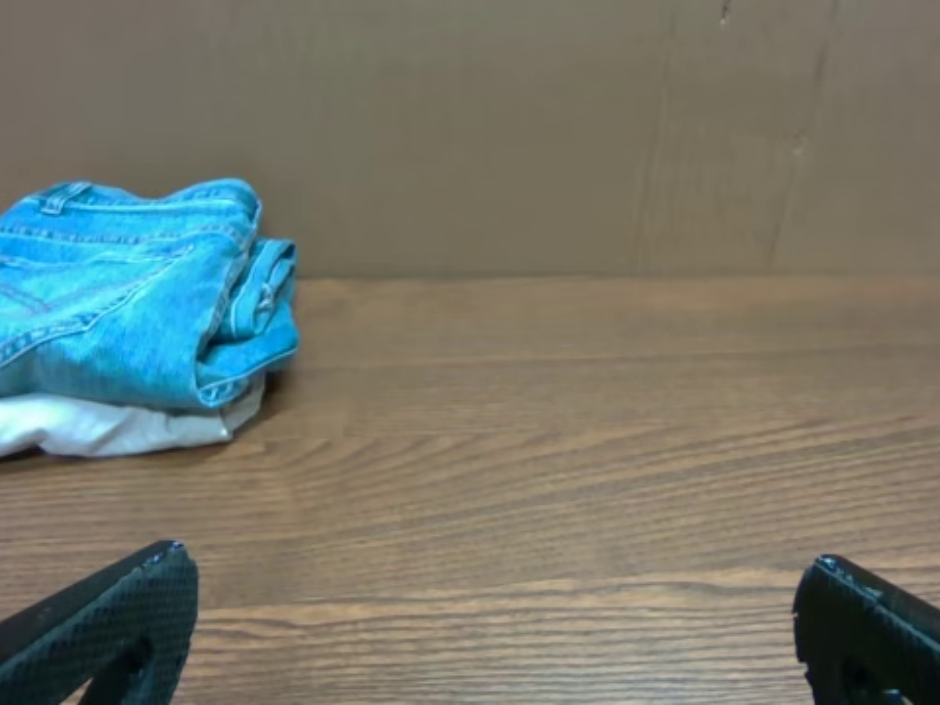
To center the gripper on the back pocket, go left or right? left
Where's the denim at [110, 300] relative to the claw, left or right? left
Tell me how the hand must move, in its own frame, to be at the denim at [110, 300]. left 0.228m / down 0.062m / forward 0.273m
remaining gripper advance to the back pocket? approx. 0.290m
